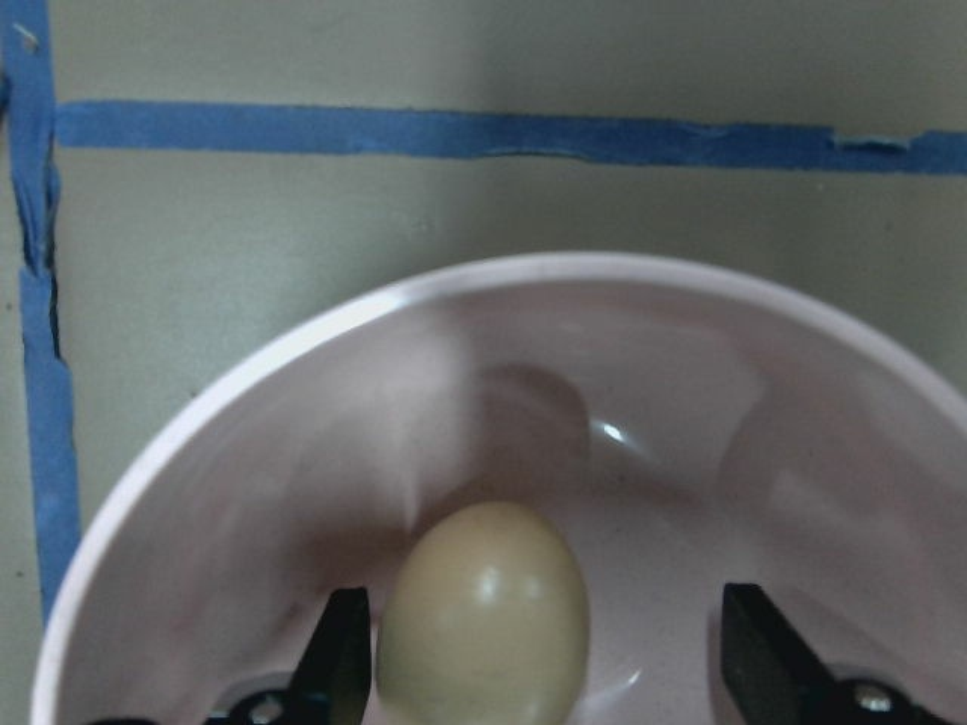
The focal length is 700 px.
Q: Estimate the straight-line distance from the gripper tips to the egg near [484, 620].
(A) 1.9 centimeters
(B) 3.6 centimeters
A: B
